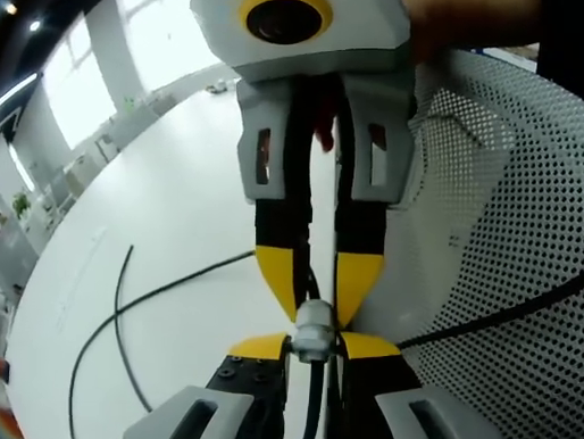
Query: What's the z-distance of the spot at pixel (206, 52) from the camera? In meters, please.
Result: 1.791
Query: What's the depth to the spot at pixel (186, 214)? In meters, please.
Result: 0.407
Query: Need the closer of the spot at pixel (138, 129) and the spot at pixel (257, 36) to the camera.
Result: spot at pixel (257, 36)
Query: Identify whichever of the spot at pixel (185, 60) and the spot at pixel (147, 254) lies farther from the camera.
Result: spot at pixel (185, 60)
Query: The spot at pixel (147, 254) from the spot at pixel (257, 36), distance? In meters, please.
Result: 0.397
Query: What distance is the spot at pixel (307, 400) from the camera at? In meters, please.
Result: 0.166
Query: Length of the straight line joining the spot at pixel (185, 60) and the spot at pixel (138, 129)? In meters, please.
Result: 1.184
